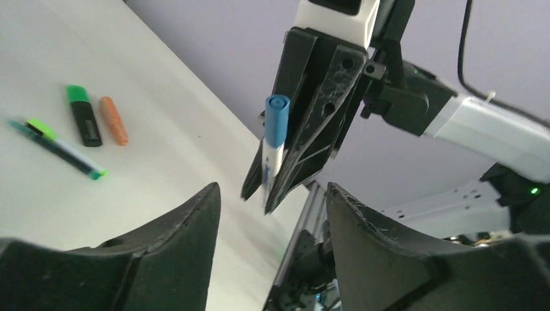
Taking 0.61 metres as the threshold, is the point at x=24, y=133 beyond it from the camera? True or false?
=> False.
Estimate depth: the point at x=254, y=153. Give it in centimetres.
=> Approximately 66.6 centimetres.
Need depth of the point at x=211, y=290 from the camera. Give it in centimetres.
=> Approximately 37.6 centimetres.
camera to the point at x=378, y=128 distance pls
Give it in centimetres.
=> Approximately 68.8 centimetres.
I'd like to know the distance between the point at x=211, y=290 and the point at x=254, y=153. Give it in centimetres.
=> Approximately 34.8 centimetres.
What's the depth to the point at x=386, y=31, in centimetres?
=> Approximately 24.9 centimetres.
